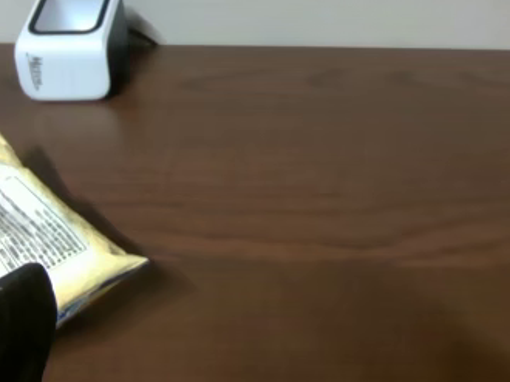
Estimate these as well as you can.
Relative to my fingers, the white barcode scanner is on my left.
Measured from the camera, the white barcode scanner is 46.7 cm away.
